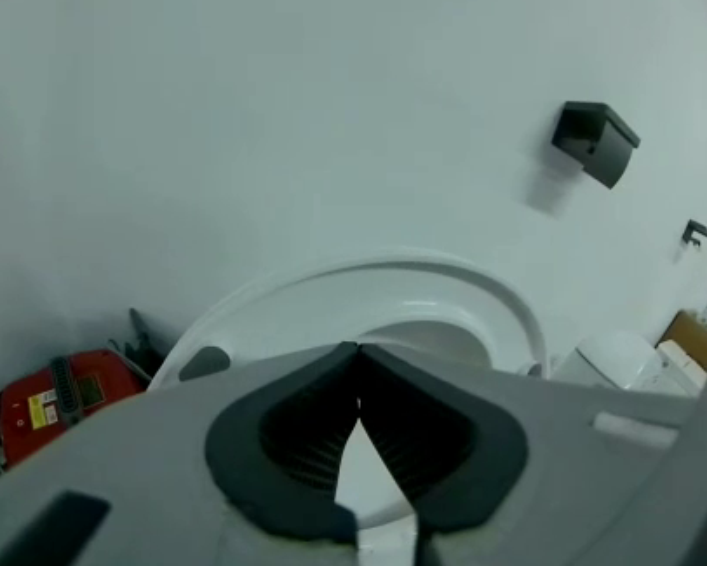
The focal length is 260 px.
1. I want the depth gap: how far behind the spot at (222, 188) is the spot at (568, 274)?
Around 24.5 centimeters
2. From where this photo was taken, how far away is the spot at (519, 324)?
Around 21.0 centimeters
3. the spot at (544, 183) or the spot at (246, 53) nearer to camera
The spot at (246, 53)
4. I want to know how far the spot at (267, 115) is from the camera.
Around 34.9 centimeters
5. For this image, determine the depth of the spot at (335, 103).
Around 35.1 centimeters
